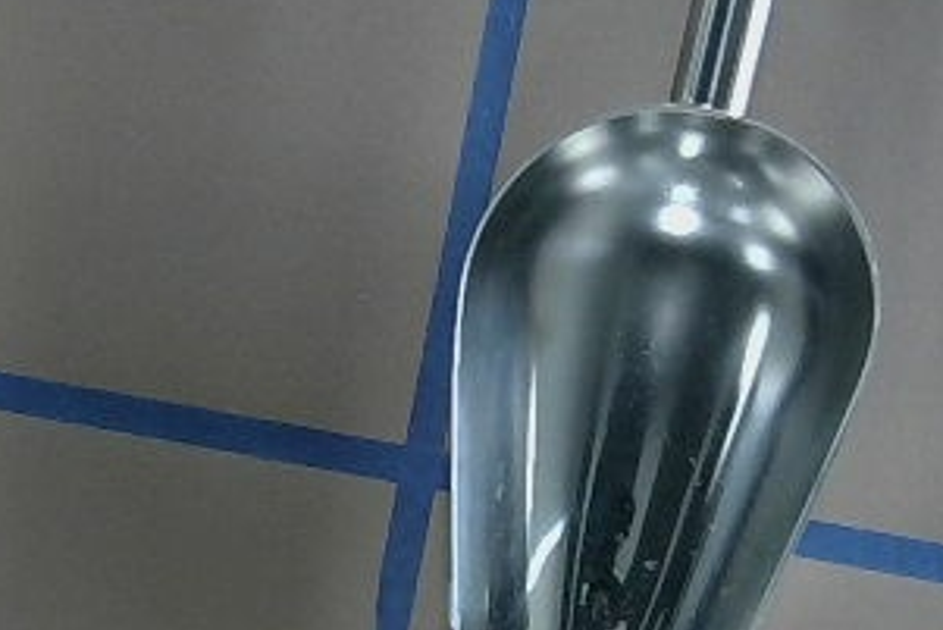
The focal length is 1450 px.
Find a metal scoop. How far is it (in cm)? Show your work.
Location: (668, 274)
Edges: (552, 148), (871, 268)
Size in pixels = √((871 − 552)² + (268 − 148)²) = 341 px
True size ≈ 7.9 cm
Depth = focal length × true size / size in pixels = 1450 × 7.9 / 341 = 33.6 cm
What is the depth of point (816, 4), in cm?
38.0
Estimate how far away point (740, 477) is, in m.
0.345
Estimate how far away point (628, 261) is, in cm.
34.9
